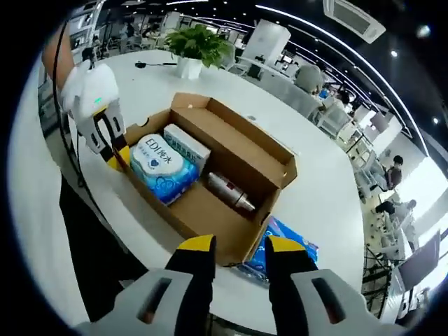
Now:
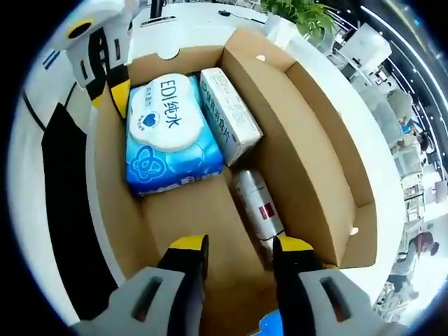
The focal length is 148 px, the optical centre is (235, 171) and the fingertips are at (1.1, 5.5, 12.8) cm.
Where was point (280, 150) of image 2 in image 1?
[223, 155]
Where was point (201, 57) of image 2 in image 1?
[159, 119]
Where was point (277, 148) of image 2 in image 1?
[221, 155]
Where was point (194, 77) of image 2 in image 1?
[159, 133]
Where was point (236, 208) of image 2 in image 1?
[214, 195]
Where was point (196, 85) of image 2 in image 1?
[163, 138]
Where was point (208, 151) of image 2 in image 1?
[190, 168]
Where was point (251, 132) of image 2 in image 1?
[205, 151]
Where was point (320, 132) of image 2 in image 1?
[240, 135]
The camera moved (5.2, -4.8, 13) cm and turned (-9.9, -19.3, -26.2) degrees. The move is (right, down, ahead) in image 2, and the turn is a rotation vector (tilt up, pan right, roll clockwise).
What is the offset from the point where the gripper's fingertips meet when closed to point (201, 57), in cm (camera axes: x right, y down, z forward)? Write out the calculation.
In image 1: (159, 119)
Lens distortion: significant, but it mostly cancels in the depth
Corrected for the turn = (159, 119) rotated by (9.9, 19.3, 26.2) degrees = (245, 76)
Disparity in x = 245 - 201 = 44 px
Pixels from centre = 245 - 235 = 10 px
Depth = (focal length × move right - pixels from centre × move ahead) / disparity = (148 × 5.2 - 10 × 13) / 44 = (769.6 - 130) / 44 = 639.6 / 44 = 14.5 cm
Right of the camera ≈ -4.4 cm
Down from the camera ≈ -14.8 cm
From the fingertips = (right, down, depth) - fingertips = (-4.4, -14.8, 14.5) - (1.1, 5.5, 12.8) = (-5.5, -20.3, 1.7) cm
If I closed now, would that point be between the fingertips? no
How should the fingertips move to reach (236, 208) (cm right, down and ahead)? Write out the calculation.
In image 1: (214, 195)
Lens distortion: small
Corrected for the turn = (214, 195) rotated by (9.9, 19.3, 26.2) degrees = (260, 170)
Disparity in y = 170 - 208 = -38 px
Pixels from centre = 170 - 171 = -1 px
Depth = (focal length × move down - pixels from centre × move ahead) / disparity = (148 × (-4.8) - (-1) × 13) / (-38) = (-710.4 - (-13)) / (-38) = -697.4 / (-38) = 18.4 cm
Right of the camera = (x - centre x) × depth / focal length = (236 - 235) × 18.4 / 148 = 0.1 cm
Down from the camera = (y - centre y) × depth / focal length = (208 - 171) × 18.4 / 148 = 4.6 cm
From the fingertips = (right, down, depth) - fingertips = (0.1, 4.6, 18.4) - (1.1, 5.5, 12.8) = (-1.0, -0.9, 5.6) cm
If I closed now, would that point be between the fingertips? no
